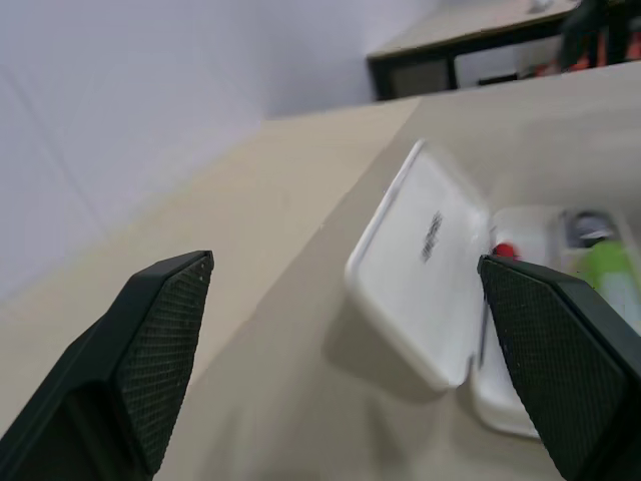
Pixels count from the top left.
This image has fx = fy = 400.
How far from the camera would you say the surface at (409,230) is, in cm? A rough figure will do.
I'd estimate 24 centimetres.
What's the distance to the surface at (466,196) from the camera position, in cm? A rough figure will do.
It's roughly 32 centimetres from the lens.
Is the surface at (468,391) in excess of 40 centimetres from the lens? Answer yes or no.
no
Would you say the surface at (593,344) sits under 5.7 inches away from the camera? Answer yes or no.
yes
